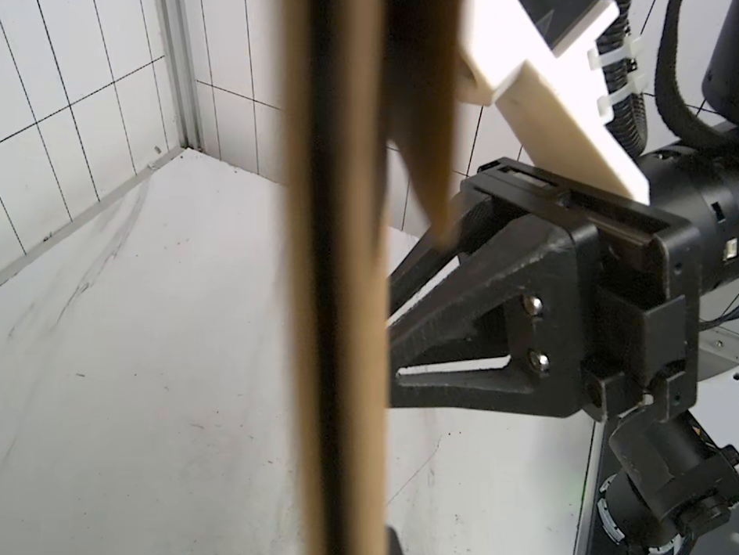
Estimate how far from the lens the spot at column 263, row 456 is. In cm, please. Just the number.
51.9
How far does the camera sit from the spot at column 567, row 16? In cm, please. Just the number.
14.9
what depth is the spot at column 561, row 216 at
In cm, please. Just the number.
17.0
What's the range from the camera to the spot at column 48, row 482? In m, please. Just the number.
0.478
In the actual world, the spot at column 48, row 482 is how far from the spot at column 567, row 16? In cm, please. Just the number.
54.0
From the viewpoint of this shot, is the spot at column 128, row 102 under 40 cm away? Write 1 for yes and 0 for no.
0
